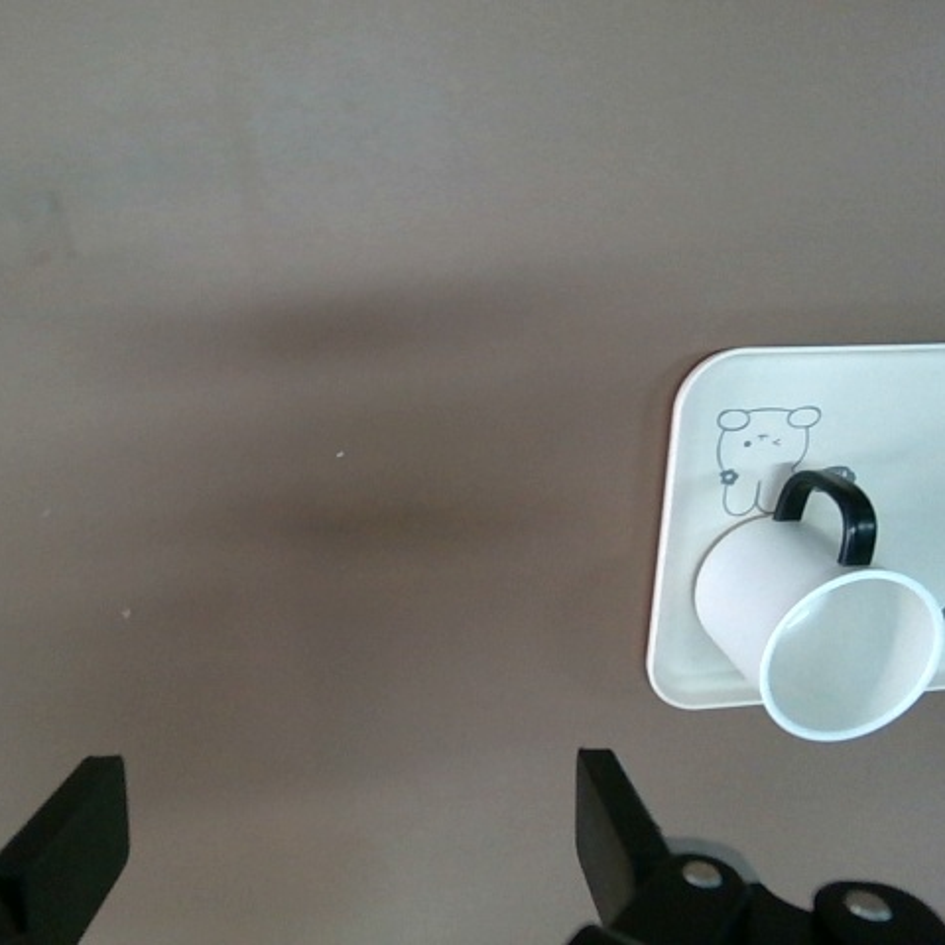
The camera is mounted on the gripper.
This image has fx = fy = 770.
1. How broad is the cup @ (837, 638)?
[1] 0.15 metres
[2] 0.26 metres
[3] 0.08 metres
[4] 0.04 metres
3
